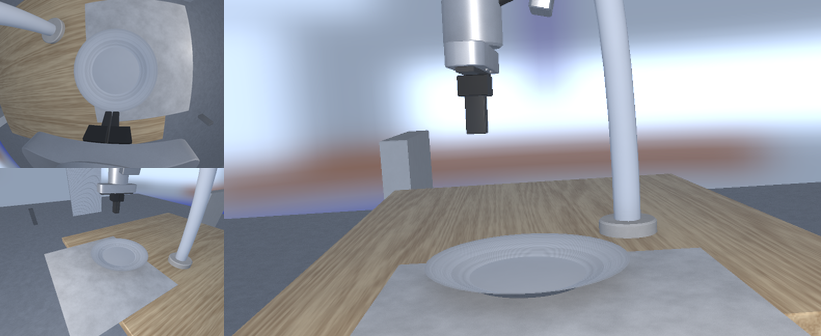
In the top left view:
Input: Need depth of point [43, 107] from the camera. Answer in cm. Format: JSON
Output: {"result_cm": 35}
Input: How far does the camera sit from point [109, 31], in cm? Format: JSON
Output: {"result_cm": 26}
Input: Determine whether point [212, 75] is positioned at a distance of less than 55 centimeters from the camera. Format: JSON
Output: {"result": false}
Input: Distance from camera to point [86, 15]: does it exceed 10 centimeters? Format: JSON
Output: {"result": true}
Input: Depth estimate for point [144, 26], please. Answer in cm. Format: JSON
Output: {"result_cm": 27}
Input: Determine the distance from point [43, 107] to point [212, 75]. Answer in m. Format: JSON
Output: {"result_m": 1.81}
